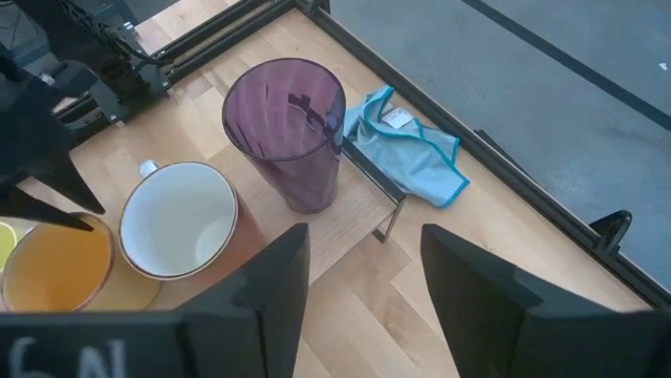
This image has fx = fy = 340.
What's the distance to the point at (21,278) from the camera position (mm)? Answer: 266
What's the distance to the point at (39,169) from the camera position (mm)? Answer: 256
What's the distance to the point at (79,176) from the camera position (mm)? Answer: 283
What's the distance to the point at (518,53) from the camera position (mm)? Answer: 1710
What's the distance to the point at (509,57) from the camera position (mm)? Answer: 1702
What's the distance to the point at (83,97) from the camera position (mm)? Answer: 613
